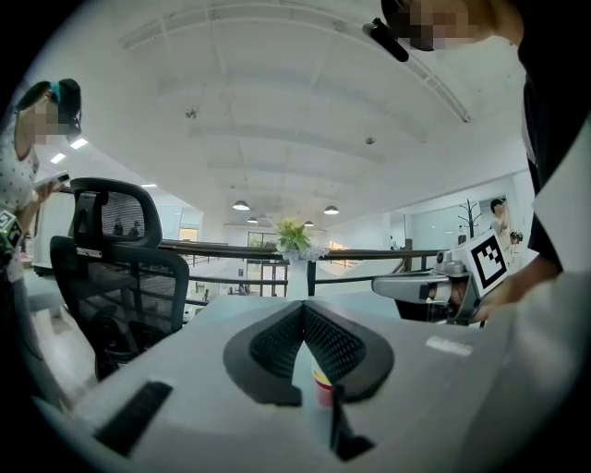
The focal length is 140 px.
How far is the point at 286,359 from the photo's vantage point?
0.073 metres

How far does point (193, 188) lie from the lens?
346.2cm

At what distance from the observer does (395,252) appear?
118.1 cm

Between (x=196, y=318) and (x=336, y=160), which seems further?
(x=336, y=160)

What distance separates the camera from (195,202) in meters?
3.741

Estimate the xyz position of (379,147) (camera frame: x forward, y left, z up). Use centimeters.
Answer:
(293.8, -206.4, 224.4)

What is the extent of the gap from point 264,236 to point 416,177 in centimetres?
612.5

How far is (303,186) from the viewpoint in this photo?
4954 mm

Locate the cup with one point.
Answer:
(323,389)

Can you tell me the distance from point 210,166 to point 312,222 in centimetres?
482.1

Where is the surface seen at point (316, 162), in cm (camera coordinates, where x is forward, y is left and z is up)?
(387.8, -51.1, 217.7)

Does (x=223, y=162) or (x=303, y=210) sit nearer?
(x=223, y=162)

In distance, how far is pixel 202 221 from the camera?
14.122ft

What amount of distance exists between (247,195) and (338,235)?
4.129m

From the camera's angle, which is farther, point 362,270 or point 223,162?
point 223,162

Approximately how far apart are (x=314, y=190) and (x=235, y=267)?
5027 mm

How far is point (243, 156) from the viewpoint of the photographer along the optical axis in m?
3.619

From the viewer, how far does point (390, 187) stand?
3617 millimetres
